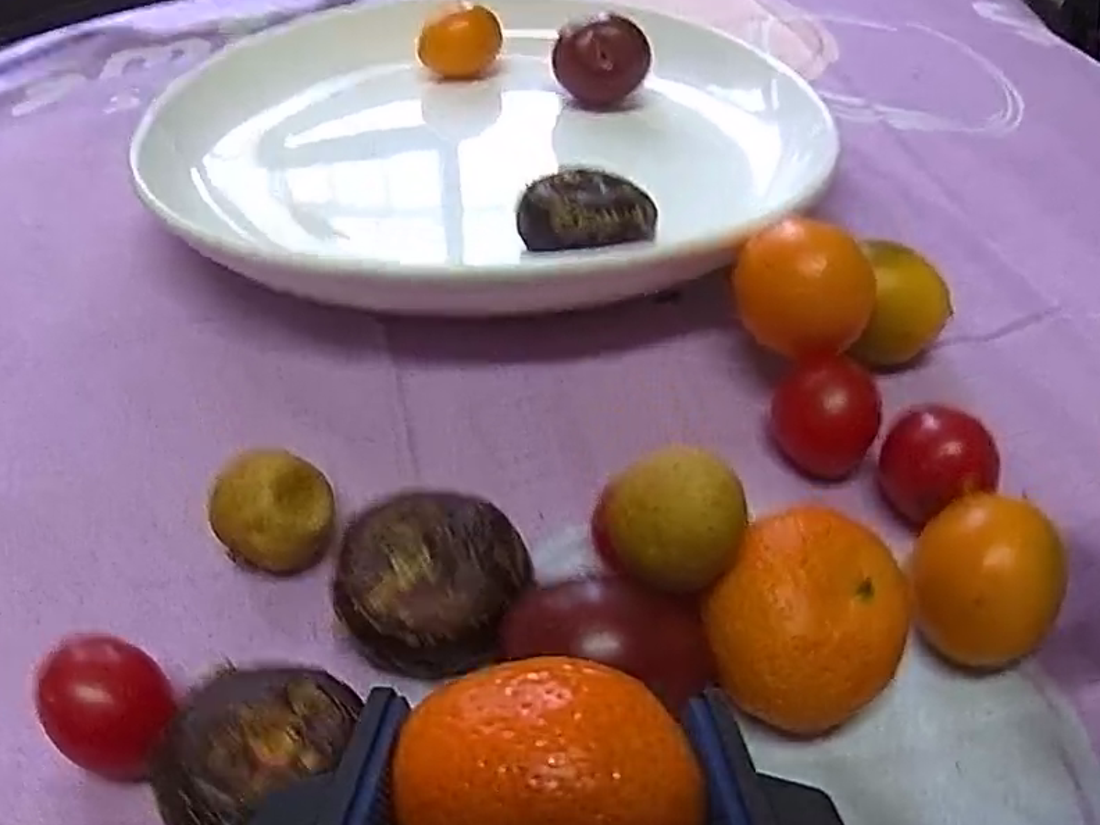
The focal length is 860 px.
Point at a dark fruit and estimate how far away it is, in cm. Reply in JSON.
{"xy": [428, 577], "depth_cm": 16.7}
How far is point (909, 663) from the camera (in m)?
0.178
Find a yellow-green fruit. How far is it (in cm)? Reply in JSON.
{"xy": [274, 509], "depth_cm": 17.8}
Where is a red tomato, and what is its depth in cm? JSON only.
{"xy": [104, 696], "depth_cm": 14.3}
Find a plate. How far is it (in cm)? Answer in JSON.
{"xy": [304, 157], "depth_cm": 30.1}
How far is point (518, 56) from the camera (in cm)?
35.8
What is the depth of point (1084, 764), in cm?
16.0
